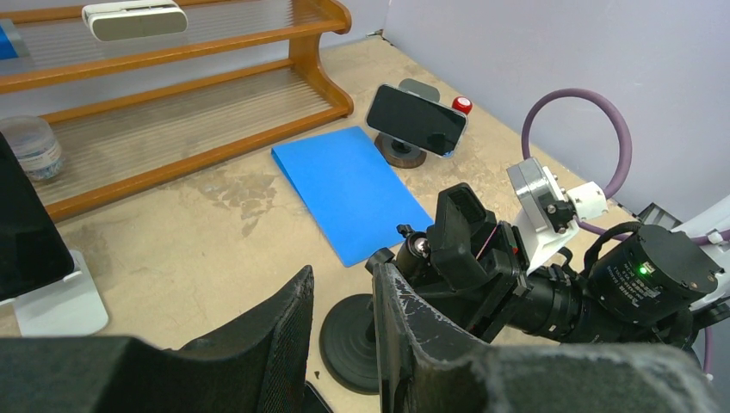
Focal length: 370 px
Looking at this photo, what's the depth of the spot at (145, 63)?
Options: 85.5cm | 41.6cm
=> 41.6cm
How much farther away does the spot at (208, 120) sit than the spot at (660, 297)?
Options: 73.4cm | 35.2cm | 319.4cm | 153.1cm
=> 35.2cm
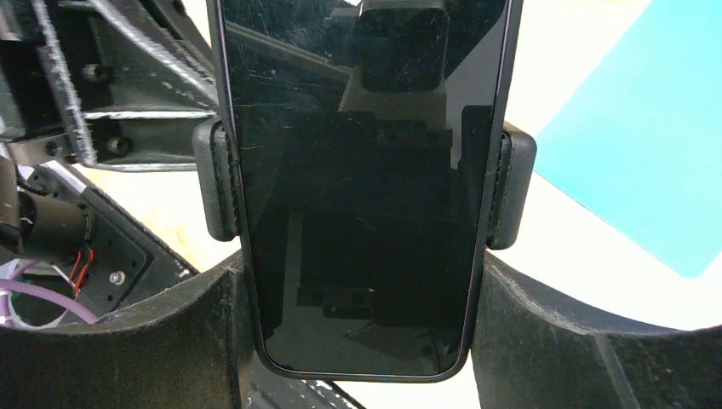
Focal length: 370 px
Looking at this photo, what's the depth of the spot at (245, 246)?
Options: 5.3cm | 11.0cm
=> 11.0cm
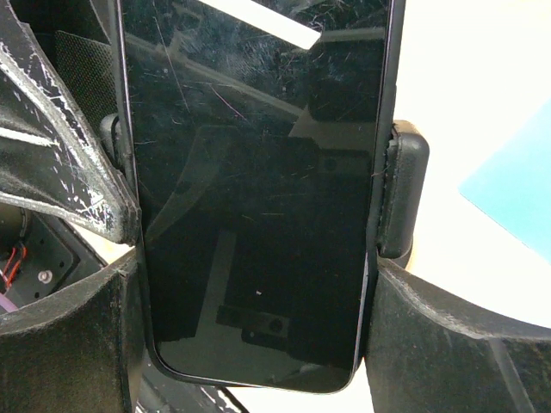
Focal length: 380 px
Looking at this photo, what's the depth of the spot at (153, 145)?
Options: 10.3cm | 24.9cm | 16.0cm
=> 10.3cm
